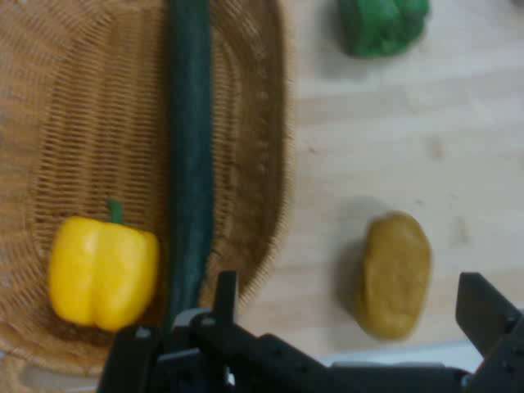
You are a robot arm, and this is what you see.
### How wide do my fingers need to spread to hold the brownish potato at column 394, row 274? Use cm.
5 cm

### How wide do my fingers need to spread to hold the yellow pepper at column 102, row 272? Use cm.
7 cm

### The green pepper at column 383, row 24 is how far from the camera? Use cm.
40 cm

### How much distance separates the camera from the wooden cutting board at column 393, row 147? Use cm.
42 cm

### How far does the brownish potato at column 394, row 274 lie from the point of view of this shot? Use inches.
14 in

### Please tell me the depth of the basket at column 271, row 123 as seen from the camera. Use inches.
15 in

